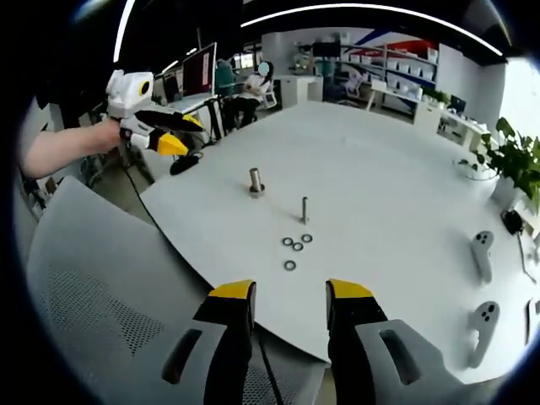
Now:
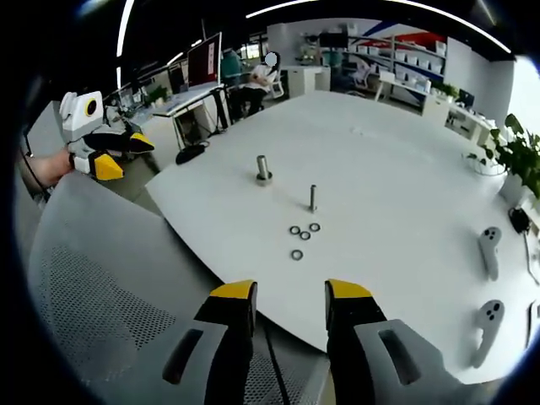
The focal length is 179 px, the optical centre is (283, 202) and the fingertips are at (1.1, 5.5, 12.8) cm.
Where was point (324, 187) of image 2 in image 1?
[316, 198]
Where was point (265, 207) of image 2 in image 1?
[258, 219]
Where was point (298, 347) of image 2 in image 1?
[292, 354]
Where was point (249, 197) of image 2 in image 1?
[242, 209]
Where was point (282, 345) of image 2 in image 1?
[276, 352]
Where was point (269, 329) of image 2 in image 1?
[263, 337]
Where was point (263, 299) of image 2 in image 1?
[258, 308]
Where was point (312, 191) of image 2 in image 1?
[304, 203]
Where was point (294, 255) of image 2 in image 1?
[287, 265]
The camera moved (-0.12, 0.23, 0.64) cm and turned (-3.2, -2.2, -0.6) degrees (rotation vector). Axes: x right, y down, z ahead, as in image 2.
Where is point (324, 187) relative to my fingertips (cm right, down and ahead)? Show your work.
Match in image 1: (316, 198)
Lens distortion: small
With the camera's turn undone = (316, 198) rotated by (3.2, 2.2, 0.6) degrees = (323, 188)
Parallax in x = 323 − 324 = -1 px, too small to triangulate
Depth by eye ≈ 36.5 cm
Right of the camera ≈ 8.6 cm
Down from the camera ≈ -3.1 cm
From the fingertips = (right, down, depth) − fingertips = (8.6, -3.1, 36.5) − (1.1, 5.5, 12.8) = (7.5, -8.6, 23.7) cm
Between the fingers? no
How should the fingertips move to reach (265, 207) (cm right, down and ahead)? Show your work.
Match in image 1: (258, 219)
Lens distortion: small
With the camera's turn undone = (258, 219) rotated by (3.2, 2.2, 0.6) degrees = (265, 209)
Parallax in y = 209 − 207 = 2 px, too small to triangulate
Depth by eye ≈ 34.4 cm
Right of the camera = (x − centre x) × depth ÷ focal length = (265 − 283) × 34.4 ÷ 179 = -3.5 cm
Down from the camera = (y − centre y) × depth ÷ focal length = (207 − 202) × 34.4 ÷ 179 = 1.0 cm
From the fingertips = (right, down, depth) − fingertips = (-3.5, 1.0, 34.4) − (1.1, 5.5, 12.8) = (-4.6, -4.5, 21.6) cm
Between the fingers? no
